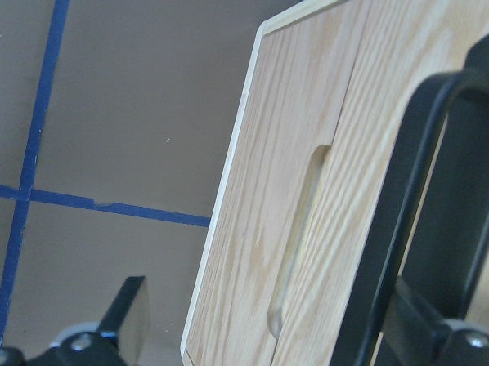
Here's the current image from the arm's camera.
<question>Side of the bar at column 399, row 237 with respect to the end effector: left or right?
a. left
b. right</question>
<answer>b</answer>
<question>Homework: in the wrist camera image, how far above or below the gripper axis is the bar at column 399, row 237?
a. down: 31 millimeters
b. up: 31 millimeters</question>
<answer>b</answer>
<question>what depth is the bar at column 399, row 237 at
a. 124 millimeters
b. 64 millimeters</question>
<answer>a</answer>
